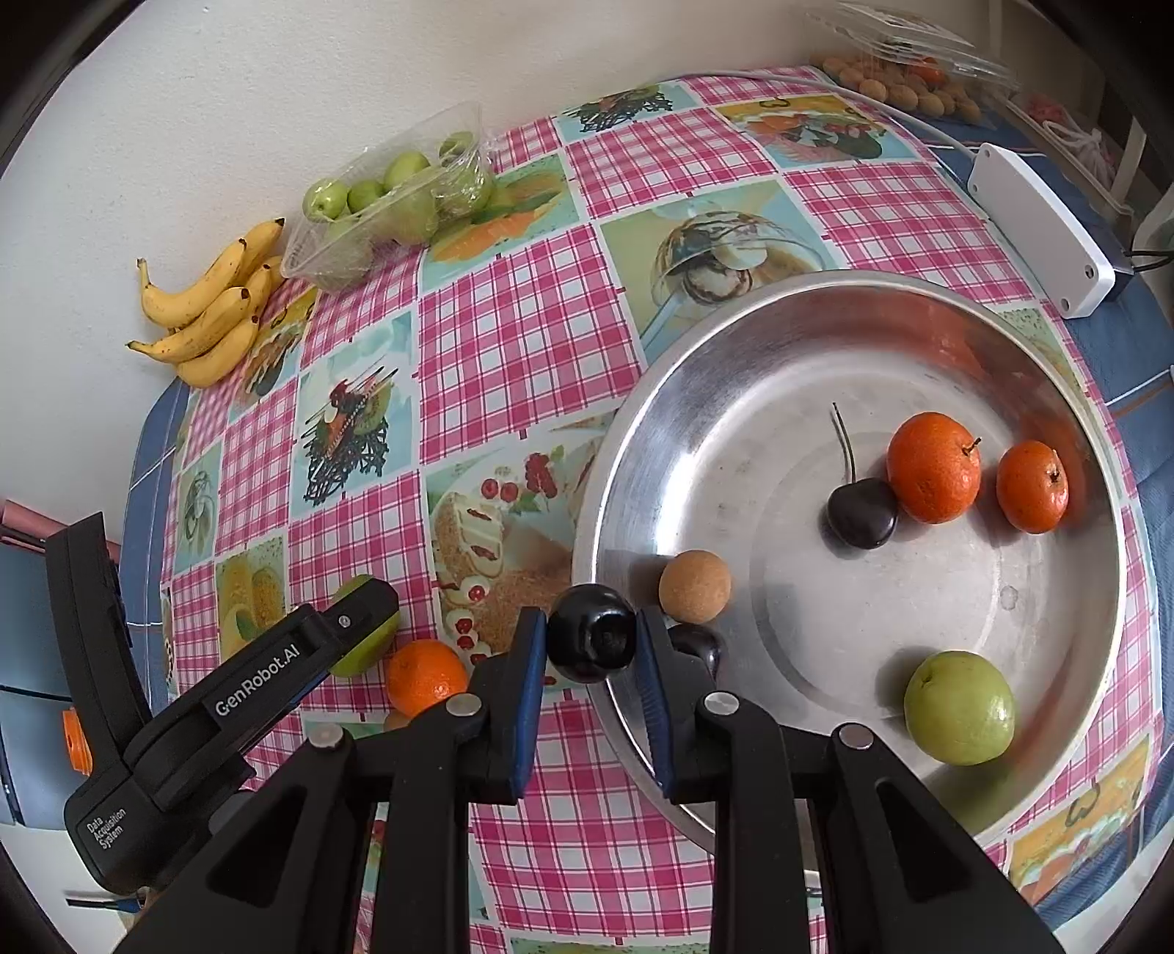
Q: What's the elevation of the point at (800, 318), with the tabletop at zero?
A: Its height is 2.3 centimetres.
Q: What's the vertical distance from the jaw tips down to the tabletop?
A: The tips are 5.1 centimetres up.
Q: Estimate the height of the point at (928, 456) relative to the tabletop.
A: It's 3.6 centimetres up.
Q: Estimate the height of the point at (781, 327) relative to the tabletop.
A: Its height is 2.2 centimetres.
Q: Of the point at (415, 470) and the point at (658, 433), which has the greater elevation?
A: The point at (658, 433) is higher.
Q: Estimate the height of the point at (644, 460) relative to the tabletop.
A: It's 2.3 centimetres up.
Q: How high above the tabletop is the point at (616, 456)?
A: It's 3.2 centimetres up.
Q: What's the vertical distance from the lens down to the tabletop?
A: It's 17.9 centimetres up.
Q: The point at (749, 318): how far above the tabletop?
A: It's 3.1 centimetres up.
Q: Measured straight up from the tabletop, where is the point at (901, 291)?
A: Its height is 3.2 centimetres.
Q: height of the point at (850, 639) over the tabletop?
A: It's 0.0 centimetres up.
